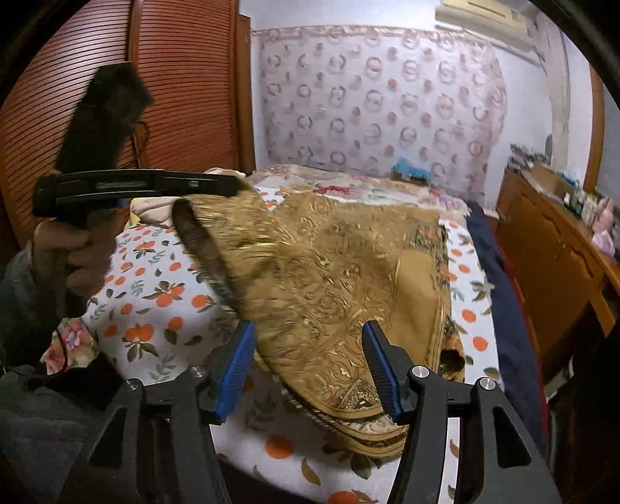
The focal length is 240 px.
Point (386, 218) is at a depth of 35 centimetres.
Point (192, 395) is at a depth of 6 centimetres.
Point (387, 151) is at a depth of 190 centimetres.
